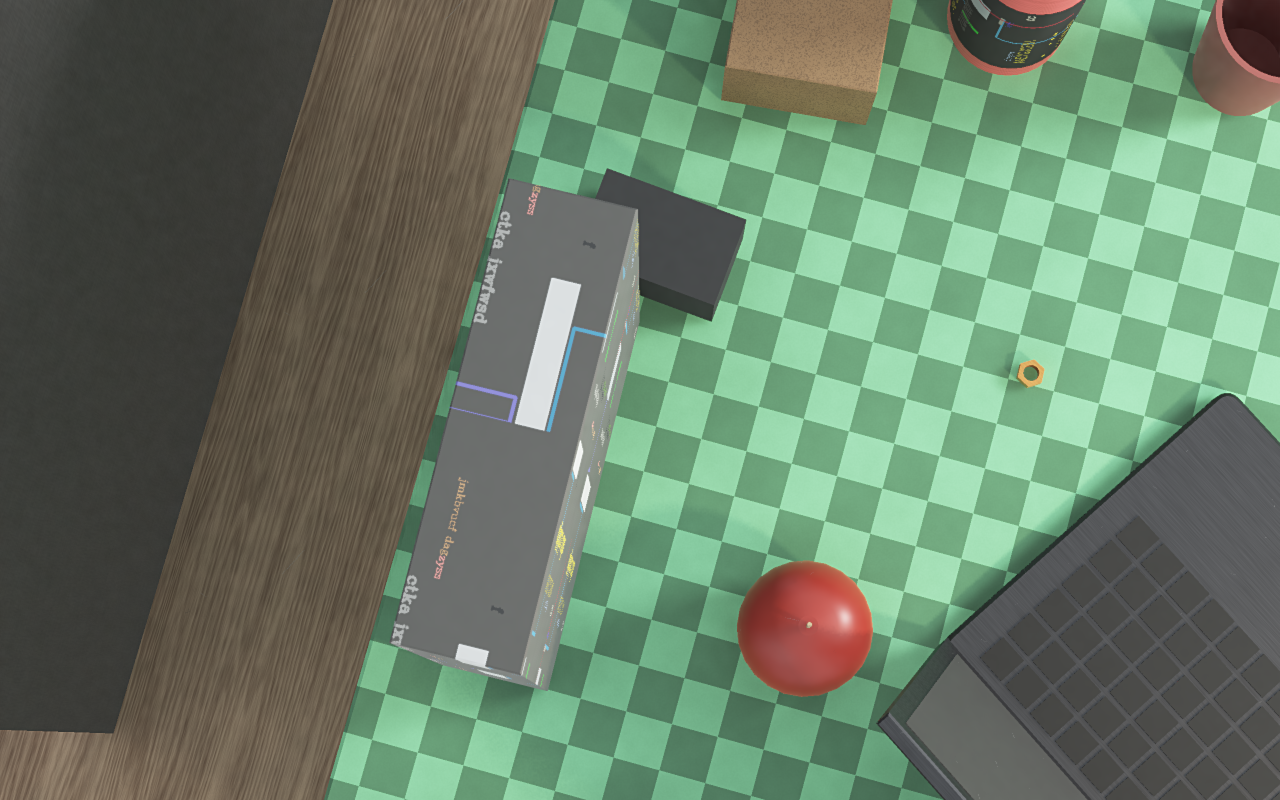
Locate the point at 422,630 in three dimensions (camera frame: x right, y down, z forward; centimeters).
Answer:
(-8.9, 9.5, 109.9)

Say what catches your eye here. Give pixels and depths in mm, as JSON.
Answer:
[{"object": "block", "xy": [678, 244], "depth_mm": 1367}]

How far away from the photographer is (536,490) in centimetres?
110.7

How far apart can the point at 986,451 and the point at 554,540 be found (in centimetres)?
37.3

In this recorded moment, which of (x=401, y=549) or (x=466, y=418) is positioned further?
(x=401, y=549)

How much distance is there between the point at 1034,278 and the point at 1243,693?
241mm

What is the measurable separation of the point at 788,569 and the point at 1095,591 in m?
0.164

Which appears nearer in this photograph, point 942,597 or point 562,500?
point 562,500

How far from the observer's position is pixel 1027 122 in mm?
1429

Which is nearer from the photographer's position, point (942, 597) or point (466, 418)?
point (466, 418)

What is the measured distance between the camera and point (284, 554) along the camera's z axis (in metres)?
2.330

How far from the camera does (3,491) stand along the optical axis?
1740 millimetres

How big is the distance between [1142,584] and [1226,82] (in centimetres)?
26.1

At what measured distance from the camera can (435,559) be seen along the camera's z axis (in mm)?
1103

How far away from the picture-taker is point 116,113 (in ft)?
5.785

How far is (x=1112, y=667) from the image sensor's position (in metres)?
1.378

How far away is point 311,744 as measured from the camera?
230.9cm

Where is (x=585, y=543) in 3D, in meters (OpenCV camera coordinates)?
(-0.028, 0.075, 1.400)
